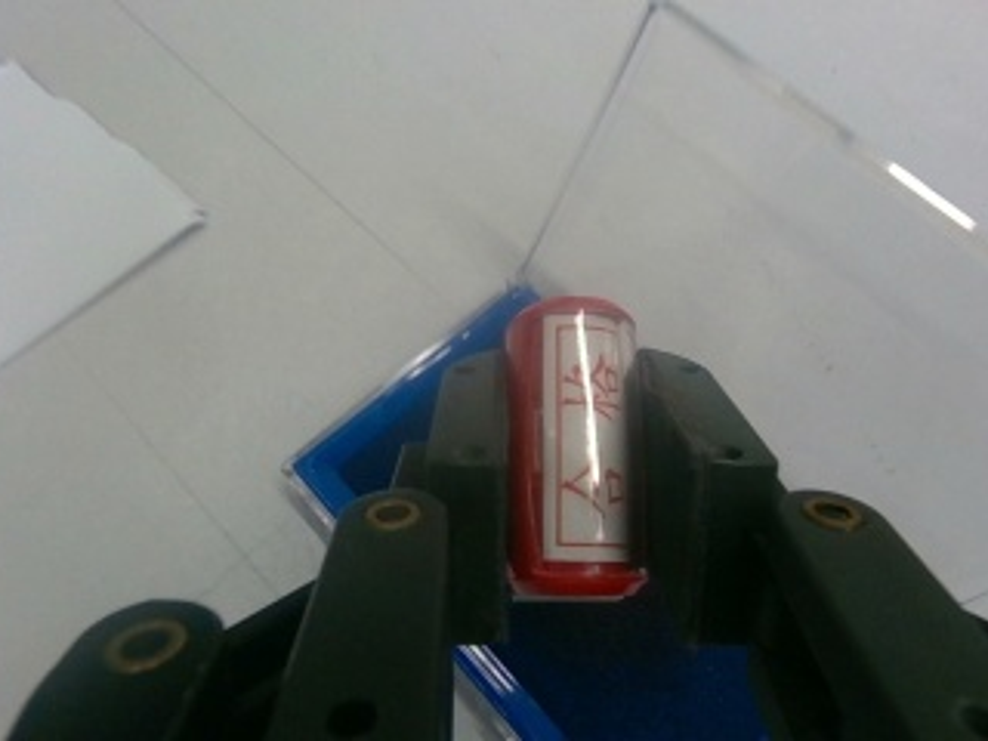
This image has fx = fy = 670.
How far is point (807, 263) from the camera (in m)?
0.225
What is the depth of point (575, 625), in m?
0.162
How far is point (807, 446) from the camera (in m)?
0.201
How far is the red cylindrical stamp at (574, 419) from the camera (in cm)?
9.6
